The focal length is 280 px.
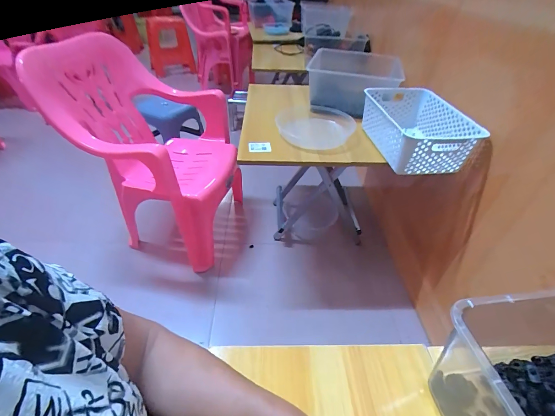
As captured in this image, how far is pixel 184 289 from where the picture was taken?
3.436 feet

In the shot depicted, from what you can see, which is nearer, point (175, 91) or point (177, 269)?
point (177, 269)

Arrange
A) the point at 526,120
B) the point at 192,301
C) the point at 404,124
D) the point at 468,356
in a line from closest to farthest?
1. the point at 468,356
2. the point at 526,120
3. the point at 404,124
4. the point at 192,301

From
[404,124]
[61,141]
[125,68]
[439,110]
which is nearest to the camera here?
[439,110]

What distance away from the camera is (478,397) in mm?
334

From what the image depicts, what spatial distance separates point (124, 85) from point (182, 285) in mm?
834

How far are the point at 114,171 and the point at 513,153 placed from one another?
1.09 m

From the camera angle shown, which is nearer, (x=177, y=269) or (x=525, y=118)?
(x=525, y=118)

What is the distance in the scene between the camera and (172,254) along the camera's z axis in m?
1.17

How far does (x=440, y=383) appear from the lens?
34.4 centimetres

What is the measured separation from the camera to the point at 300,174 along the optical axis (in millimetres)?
1220

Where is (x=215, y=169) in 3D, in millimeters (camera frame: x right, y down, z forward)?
(-243, -150, 1110)

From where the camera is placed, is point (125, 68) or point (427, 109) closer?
point (427, 109)

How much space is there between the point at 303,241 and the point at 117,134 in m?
0.83

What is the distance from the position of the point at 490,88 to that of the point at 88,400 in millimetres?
1050

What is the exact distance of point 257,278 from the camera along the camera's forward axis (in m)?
1.07

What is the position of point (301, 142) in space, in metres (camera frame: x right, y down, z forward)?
(0.095, -0.254, 1.095)

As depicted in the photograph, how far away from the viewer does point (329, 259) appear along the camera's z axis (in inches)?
45.50

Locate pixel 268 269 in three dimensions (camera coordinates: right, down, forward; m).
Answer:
(-0.035, 0.241, 1.101)

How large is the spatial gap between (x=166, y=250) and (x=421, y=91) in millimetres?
1076

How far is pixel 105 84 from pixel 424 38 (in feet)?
3.60

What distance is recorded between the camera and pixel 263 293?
1.01 m

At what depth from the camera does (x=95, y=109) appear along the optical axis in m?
0.98
